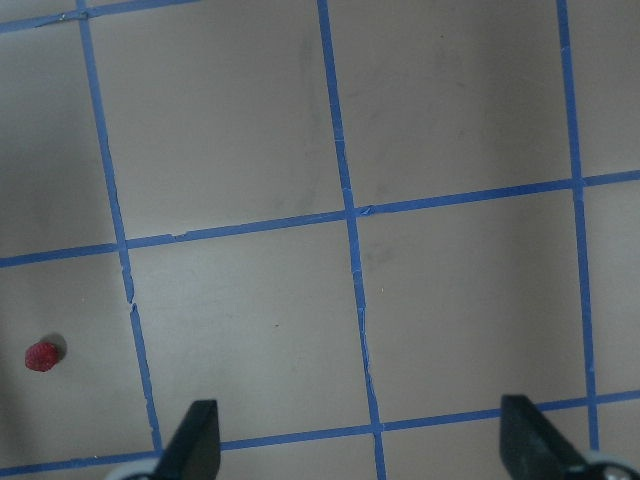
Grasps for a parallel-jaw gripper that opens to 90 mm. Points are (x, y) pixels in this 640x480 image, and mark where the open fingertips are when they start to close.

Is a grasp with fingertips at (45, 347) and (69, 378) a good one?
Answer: No

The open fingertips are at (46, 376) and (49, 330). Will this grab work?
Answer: Yes

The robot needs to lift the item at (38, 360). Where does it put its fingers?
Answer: [[34, 333], [60, 372]]

